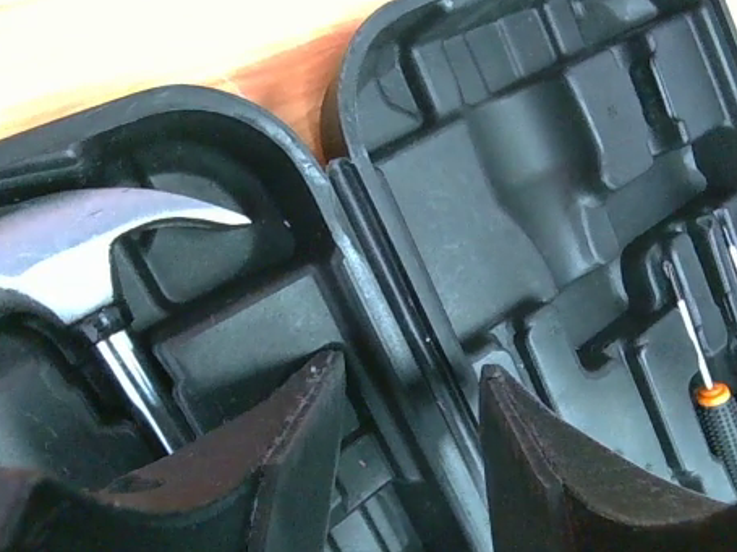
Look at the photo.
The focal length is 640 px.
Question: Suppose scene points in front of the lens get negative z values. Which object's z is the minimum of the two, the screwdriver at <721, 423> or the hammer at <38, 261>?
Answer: The screwdriver

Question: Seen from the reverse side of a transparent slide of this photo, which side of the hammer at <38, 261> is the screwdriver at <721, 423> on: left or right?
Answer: Left

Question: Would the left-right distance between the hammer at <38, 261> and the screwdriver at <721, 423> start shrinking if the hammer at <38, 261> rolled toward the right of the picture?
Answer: Yes

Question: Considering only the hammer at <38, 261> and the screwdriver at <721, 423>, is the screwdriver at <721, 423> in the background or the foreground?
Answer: The background

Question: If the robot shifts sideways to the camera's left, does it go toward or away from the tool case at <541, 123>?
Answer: Away from

